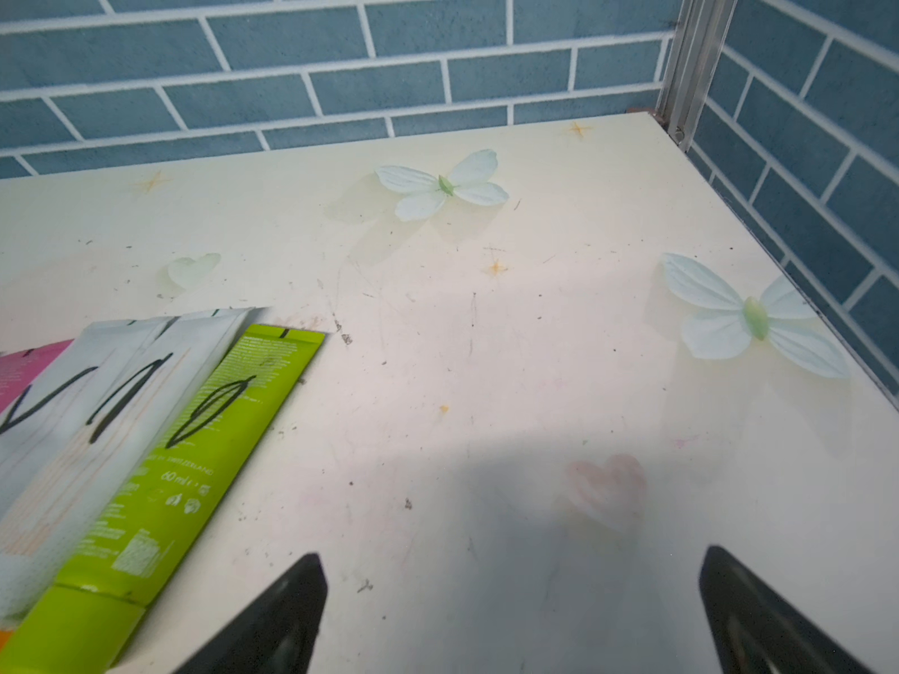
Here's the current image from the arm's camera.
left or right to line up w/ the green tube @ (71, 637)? Left.
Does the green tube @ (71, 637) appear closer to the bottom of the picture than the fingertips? Yes.
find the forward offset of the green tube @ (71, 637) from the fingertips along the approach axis ~7 mm.
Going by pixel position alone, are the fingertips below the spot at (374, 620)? No.
